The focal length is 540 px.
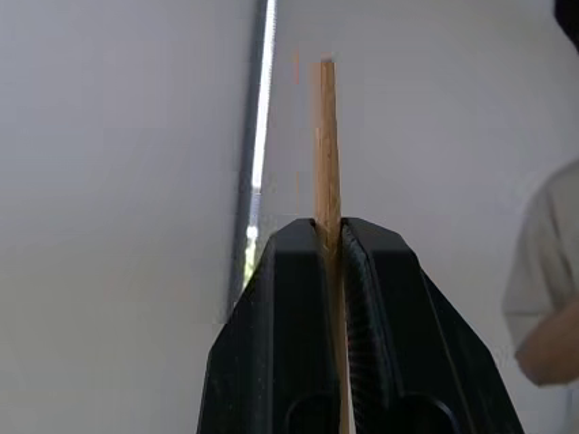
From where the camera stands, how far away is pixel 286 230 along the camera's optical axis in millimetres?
88

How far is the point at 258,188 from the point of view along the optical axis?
95.9 cm

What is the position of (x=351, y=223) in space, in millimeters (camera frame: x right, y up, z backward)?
(11, -1, -95)

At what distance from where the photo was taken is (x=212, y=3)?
86.3 centimetres

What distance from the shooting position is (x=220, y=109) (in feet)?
2.95

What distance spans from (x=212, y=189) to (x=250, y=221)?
0.304ft

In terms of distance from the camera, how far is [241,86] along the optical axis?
91.6cm

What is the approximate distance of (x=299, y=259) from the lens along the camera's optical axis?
0.08 meters

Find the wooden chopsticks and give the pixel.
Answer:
(325, 158)

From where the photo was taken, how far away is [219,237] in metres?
0.93

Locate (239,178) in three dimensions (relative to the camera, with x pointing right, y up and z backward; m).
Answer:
(-0.087, 0.067, -0.938)

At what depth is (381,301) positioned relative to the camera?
7.2 cm
